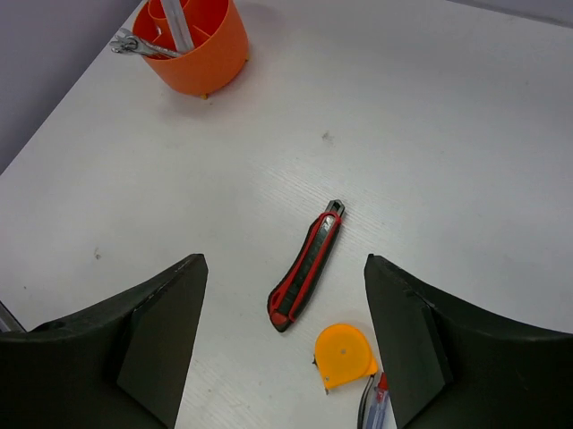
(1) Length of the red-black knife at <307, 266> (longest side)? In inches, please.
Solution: 6.1 inches
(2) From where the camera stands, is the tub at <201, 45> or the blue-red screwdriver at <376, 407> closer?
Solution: the blue-red screwdriver
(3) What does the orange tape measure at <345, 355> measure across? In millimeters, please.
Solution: 57 millimeters
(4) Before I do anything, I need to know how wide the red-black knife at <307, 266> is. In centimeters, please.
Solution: 3.3 centimeters
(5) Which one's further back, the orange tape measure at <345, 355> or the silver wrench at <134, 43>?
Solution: the silver wrench
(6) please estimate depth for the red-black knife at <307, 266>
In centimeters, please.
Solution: 39.2 centimeters
